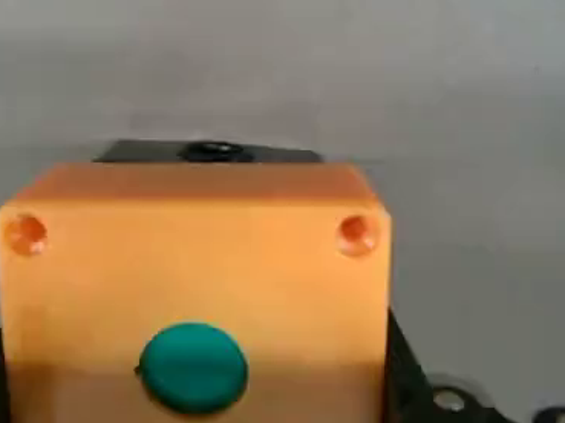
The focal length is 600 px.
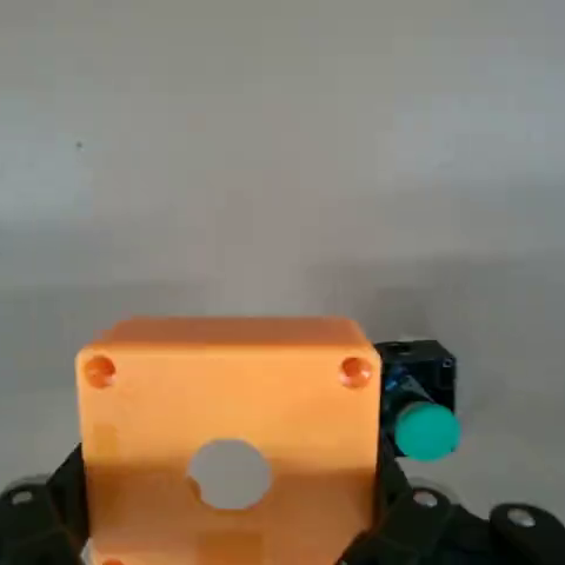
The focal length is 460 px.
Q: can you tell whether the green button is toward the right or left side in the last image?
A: right
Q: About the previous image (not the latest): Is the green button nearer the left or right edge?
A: left
